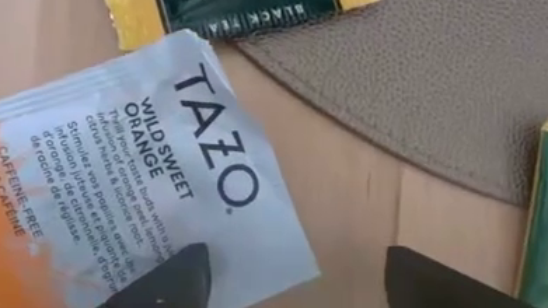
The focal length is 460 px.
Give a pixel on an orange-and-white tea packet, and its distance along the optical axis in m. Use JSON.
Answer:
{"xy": [94, 199], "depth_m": 0.099}

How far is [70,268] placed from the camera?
0.317 feet

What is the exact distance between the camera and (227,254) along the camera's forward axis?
10.3 cm

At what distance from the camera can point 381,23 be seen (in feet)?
0.366

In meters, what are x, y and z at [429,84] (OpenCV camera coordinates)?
(0.038, -0.017, 0.113)

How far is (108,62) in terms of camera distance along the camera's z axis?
0.101 metres

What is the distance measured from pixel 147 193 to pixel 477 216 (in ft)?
0.264

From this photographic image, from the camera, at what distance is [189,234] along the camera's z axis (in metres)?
0.102

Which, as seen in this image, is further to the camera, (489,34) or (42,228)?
(489,34)

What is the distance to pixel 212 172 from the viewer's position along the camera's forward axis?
104 mm

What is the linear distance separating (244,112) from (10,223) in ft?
0.187

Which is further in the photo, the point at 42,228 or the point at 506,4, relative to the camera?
the point at 506,4

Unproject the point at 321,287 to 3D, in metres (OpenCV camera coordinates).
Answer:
(0.011, 0.032, 0.106)

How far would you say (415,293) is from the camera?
9.0 cm

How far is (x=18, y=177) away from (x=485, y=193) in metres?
0.110

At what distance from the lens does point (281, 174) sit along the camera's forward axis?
10.6 cm

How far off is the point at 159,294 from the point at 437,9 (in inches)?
3.65
